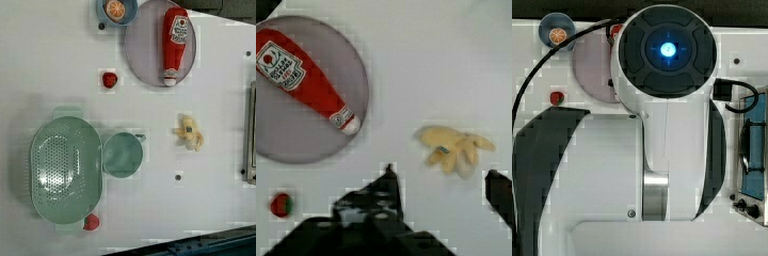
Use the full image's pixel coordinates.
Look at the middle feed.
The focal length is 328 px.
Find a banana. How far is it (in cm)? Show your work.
Location: (454, 149)
Endpoints: (446, 173), (458, 130)
Span in the image = √((458 − 446)² + (173 − 130)²) = 45 px
Physical span ≈ 7.8 cm
Depth = focal length × physical span / span in the image = 328 × 7.8 / 45 = 56.9 cm
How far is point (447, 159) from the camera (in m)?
0.570
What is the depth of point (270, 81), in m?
0.573
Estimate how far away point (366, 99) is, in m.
0.571
